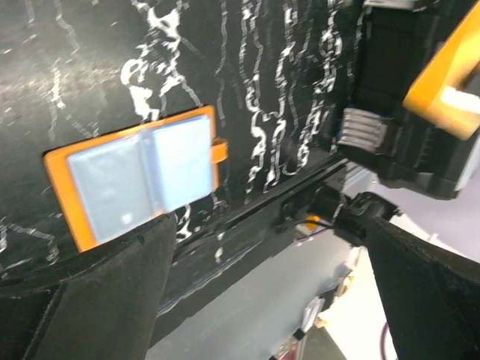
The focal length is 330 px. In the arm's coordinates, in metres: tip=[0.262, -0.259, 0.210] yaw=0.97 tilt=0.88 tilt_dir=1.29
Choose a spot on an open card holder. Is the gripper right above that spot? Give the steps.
Open card holder: at (56, 180)
Going straight down, the gripper lands at: (85, 110)
Offset right in the image ≈ -0.039 m
Offset up in the image ≈ -0.045 m
Image right, in the arm's axes = (cos(yaw), sin(yaw)) = (cos(0.97), sin(0.97)) = (0.565, 0.825)
Image up, in the arm's axes = (-sin(yaw), cos(yaw)) = (-0.825, 0.565)
Move = offset right * image right + offset up * image up = -0.039 * (0.565, 0.825) + (-0.045) * (-0.825, 0.565) = (0.015, -0.058) m
New position = tip + move = (0.262, -0.259) + (0.015, -0.058) = (0.277, -0.317) m
Distance to move = sqrt(0.015^2 + (-0.058)^2) = 0.060 m
Lined up (within 0.02 m)? 0.060 >= 0.02, so no
